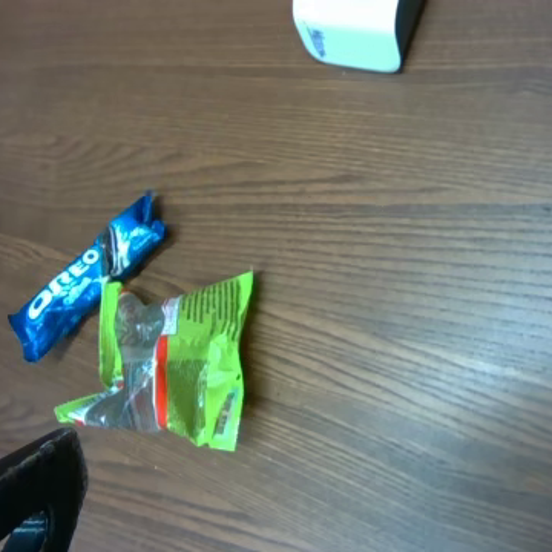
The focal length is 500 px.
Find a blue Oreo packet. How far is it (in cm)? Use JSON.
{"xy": [52, 313], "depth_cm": 45.7}
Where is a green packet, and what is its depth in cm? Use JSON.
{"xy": [167, 342], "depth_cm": 37.7}
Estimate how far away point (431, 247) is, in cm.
37.5
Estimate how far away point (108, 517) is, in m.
0.442
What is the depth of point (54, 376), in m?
0.495
